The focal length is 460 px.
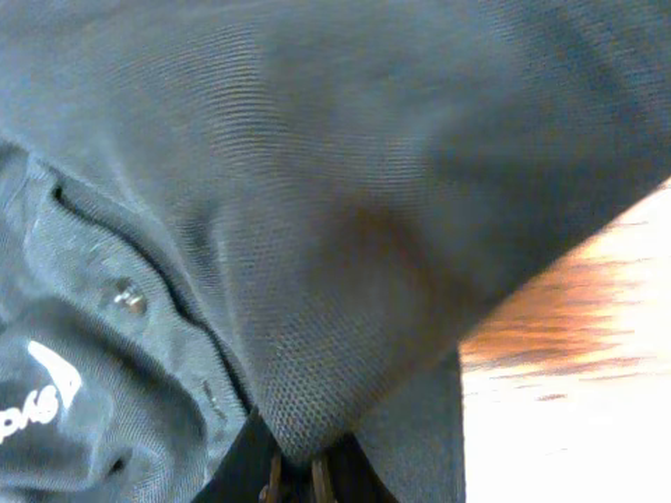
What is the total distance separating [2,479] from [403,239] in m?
0.15

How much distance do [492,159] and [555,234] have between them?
0.02m

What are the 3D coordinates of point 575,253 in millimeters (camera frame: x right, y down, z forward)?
(55, 0, 109)

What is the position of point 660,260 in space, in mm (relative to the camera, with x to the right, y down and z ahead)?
(70, 2, 105)

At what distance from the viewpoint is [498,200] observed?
0.10 metres

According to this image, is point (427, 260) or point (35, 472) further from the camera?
point (35, 472)

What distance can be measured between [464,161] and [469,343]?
4.5 centimetres

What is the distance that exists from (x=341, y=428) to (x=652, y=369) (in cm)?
7.6

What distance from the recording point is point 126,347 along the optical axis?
12.7 centimetres

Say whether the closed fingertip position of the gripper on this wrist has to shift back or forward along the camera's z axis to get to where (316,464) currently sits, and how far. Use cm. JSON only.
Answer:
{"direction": "back", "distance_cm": 3.1}

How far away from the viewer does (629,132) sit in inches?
3.93

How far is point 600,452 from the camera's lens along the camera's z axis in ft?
0.37

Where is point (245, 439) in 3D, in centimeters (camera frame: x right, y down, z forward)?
(-1.4, 2.9, 6.9)

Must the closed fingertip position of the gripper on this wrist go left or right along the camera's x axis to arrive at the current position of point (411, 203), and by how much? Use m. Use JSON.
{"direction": "right", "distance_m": 0.026}

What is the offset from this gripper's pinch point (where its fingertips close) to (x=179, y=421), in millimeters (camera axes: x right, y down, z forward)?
(-35, 14, 30)

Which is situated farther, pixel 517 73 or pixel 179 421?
pixel 179 421

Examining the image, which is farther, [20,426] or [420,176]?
[20,426]

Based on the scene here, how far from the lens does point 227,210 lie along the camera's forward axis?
10.5 centimetres

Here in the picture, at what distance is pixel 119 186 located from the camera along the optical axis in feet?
0.38

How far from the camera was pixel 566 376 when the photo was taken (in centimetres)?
11.2

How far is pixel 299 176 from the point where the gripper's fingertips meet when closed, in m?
0.05

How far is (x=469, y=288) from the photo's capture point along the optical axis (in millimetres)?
109

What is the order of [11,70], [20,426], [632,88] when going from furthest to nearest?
[20,426] > [11,70] > [632,88]

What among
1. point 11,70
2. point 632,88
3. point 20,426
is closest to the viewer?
point 632,88

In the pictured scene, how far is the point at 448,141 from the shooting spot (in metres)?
0.10

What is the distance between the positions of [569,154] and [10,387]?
176 millimetres
